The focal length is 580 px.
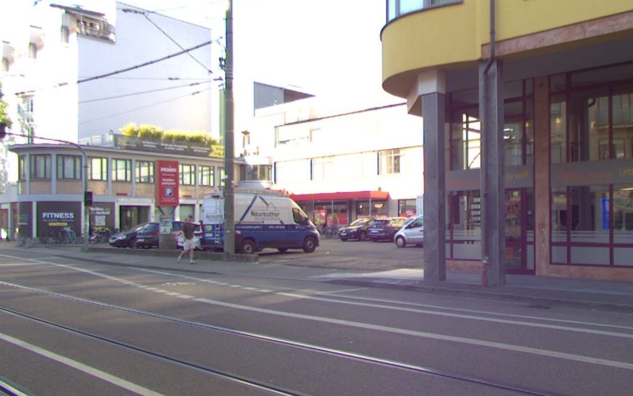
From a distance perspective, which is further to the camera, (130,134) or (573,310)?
(130,134)

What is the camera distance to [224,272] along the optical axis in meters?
22.8

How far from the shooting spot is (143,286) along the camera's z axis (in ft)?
61.4

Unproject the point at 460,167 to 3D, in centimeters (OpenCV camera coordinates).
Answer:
(452, -93, 1792)

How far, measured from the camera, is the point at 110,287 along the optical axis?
18907 mm

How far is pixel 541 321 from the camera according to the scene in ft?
35.1

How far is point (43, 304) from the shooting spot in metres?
14.0

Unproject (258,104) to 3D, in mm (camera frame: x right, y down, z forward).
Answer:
(-5068, -8160, 53566)

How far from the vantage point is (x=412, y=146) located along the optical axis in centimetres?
4006

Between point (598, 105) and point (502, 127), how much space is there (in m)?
4.80

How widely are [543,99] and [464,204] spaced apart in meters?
4.33

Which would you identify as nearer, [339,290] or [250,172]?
[339,290]

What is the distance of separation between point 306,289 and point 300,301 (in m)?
2.96

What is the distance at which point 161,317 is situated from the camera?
11205 millimetres

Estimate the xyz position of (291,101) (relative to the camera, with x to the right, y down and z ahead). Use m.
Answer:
(-2.28, -8.97, 56.94)

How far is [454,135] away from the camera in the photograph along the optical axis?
1672 cm

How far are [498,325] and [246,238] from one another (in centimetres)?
1533

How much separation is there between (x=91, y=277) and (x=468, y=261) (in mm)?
15024

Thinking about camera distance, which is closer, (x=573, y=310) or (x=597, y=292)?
(x=573, y=310)

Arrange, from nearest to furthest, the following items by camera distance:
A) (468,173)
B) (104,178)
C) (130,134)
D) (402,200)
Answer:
(468,173), (402,200), (104,178), (130,134)

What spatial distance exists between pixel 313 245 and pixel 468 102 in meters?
11.9

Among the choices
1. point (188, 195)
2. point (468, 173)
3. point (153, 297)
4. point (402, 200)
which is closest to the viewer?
point (153, 297)

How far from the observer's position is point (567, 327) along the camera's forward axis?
376 inches
